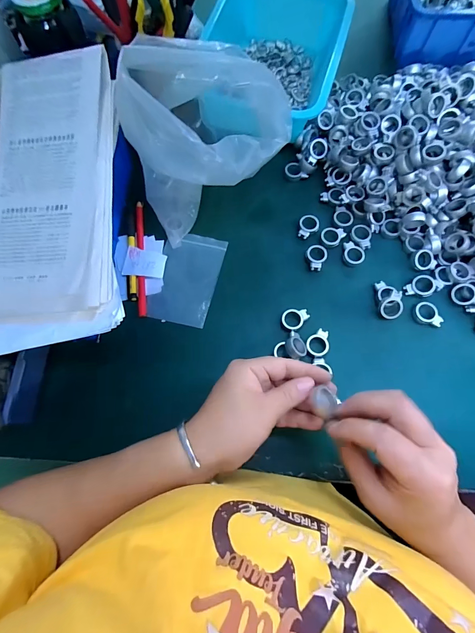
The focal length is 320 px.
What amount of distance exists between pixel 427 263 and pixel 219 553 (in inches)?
15.66

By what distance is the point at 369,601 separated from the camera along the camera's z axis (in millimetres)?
172

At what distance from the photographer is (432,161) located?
1.289 ft

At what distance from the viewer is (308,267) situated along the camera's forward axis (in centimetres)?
40.7

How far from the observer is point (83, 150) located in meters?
0.316

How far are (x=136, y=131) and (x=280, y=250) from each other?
0.690ft

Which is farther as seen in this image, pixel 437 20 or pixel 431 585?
pixel 437 20

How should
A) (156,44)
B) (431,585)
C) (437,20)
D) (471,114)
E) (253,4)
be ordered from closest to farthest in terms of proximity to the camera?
(431,585)
(156,44)
(471,114)
(437,20)
(253,4)

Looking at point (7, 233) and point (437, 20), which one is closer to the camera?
point (7, 233)

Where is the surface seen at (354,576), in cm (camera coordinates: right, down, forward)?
(6.8, 15.0, 18.3)

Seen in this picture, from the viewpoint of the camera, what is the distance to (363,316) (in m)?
0.389

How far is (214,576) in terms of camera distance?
154mm

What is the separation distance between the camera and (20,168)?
0.325m

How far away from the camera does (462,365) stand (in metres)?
0.371

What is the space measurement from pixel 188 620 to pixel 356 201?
448mm

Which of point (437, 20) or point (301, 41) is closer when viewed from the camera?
point (437, 20)

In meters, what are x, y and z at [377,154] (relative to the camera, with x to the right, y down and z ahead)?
(0.188, -0.217, 0.425)

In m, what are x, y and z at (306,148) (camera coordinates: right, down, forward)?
(0.097, -0.236, 0.445)

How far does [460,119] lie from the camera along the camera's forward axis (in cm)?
38.7

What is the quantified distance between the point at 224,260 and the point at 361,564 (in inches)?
12.91

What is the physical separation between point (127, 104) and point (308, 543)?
1.240 ft

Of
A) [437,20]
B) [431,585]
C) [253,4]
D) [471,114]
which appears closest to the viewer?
[431,585]

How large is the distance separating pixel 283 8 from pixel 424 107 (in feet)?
1.013
